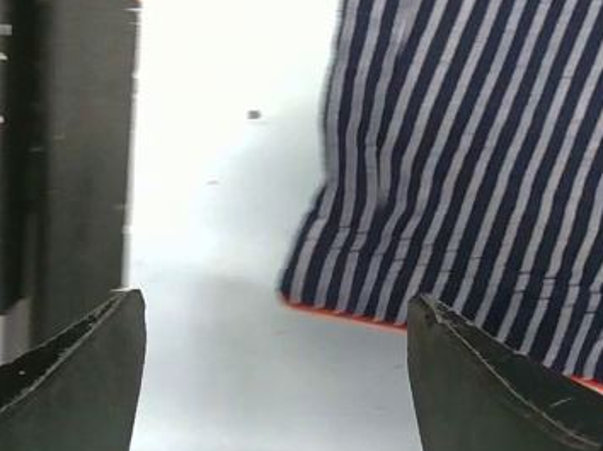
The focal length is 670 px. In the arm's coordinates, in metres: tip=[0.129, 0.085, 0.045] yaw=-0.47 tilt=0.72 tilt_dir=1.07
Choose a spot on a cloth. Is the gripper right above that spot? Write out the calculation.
Cloth: at (571, 101)
Where the gripper would land: (272, 282)
Offset right in the picture: about 0.077 m
Offset up in the picture: about 0.046 m
Picture right, in the arm's axes = (cos(yaw), sin(yaw)) = (cos(-0.47), sin(-0.47)) = (0.892, -0.453)
Picture up, in the arm's axes = (-sin(yaw), cos(yaw)) = (0.453, 0.892)
Move = offset right * picture right + offset up * picture up = 0.077 * (0.892, -0.453) + 0.046 * (0.453, 0.892) = (0.090, 0.006) m
Goal = tip + move = (0.129, 0.085) + (0.090, 0.006) = (0.219, 0.091) m
Length of the move = sqrt(0.090^2 + 0.006^2) = 0.090 m
Lined up (within 0.02 m)? 0.090 >= 0.02, so no
